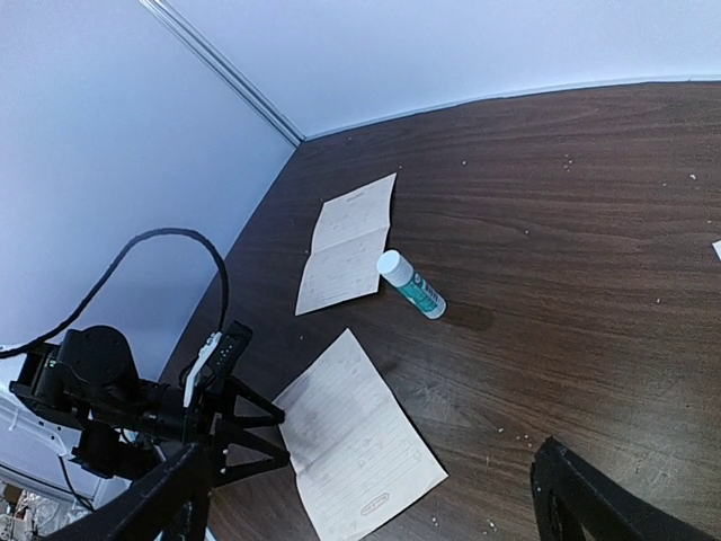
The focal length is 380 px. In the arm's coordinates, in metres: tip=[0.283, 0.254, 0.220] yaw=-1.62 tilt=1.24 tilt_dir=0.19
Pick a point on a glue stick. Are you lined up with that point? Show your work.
Glue stick: pixel (394, 267)
Spot straight below the gripper: (542, 504)
Error right in the picture ≈ -0.056 m
Error up in the picture ≈ 0.193 m
Picture right, in the arm's axes = (cos(yaw), sin(yaw)) = (cos(-1.62), sin(-1.62)) = (-0.049, -0.999)
Picture up, in the arm's axes = (-sin(yaw), cos(yaw)) = (0.999, -0.049)
Move = error right * picture right + error up * picture up = -0.056 * (-0.049, -0.999) + 0.193 * (0.999, -0.049) = (0.196, 0.046) m
Target = tip + move = (0.283, 0.254) + (0.196, 0.046) = (0.479, 0.300) m
Length of the move = sqrt(0.196^2 + 0.046^2) = 0.201 m
Lined up (within 0.02 m)? 0.201 >= 0.02, so no
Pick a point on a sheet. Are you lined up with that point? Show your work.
Sheet: pixel (364, 464)
Spot straight below the gripper: (542, 504)
Error right in the picture ≈ -0.153 m
Error up in the picture ≈ 0.065 m
Picture right, in the arm's axes = (cos(yaw), sin(yaw)) = (cos(-1.62), sin(-1.62)) = (-0.049, -0.999)
Picture up, in the arm's axes = (-sin(yaw), cos(yaw)) = (0.999, -0.049)
Move = error right * picture right + error up * picture up = -0.153 * (-0.049, -0.999) + 0.065 * (0.999, -0.049) = (0.072, 0.150) m
Target = tip + move = (0.283, 0.254) + (0.072, 0.150) = (0.355, 0.404) m
Length of the move = sqrt(0.072^2 + 0.150^2) = 0.166 m
Lined up (within 0.02 m)? 0.166 >= 0.02, so no
